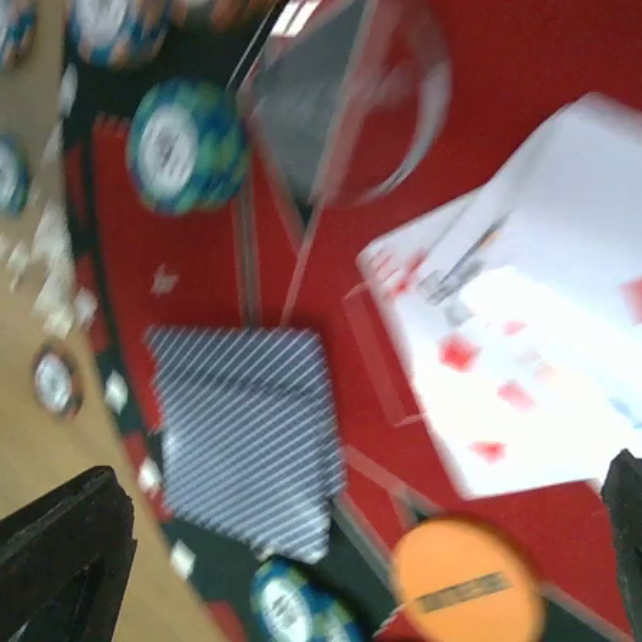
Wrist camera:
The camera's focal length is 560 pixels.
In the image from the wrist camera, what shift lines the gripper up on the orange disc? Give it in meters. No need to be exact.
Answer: right 0.03, down 0.09
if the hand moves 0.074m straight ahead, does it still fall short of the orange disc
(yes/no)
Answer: No.
